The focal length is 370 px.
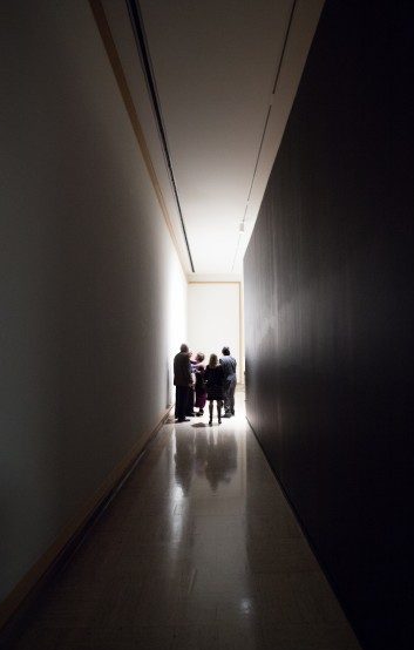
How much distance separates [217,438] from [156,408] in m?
1.14

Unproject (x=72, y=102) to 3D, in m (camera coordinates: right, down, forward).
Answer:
(-0.96, -1.58, 2.68)

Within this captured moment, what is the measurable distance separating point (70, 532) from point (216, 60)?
14.3ft

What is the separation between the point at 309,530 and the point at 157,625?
3.89 feet

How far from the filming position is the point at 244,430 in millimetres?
6348

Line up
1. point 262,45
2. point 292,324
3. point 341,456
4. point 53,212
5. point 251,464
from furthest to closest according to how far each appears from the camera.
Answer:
point 251,464
point 262,45
point 292,324
point 53,212
point 341,456

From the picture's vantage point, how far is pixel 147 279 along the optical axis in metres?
5.49

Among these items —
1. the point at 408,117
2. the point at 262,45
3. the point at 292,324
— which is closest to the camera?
the point at 408,117

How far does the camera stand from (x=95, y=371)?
120 inches

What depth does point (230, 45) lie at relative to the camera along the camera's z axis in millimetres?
3595

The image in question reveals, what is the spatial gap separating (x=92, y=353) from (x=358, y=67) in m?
2.47

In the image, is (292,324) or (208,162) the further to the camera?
(208,162)

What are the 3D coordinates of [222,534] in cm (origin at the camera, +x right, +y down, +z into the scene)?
(11, 153, 266)

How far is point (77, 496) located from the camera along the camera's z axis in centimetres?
257

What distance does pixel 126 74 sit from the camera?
3.92 metres

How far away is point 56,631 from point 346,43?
3042 millimetres

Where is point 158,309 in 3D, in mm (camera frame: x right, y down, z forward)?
(-856, -274, 6603)

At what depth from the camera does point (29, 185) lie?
80.9 inches

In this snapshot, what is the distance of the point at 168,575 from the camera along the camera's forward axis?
2163 millimetres

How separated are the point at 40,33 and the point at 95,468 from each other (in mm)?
2957

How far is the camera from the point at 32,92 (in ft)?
6.86

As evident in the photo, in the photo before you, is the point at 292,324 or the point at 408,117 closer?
the point at 408,117

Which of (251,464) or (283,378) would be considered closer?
(283,378)
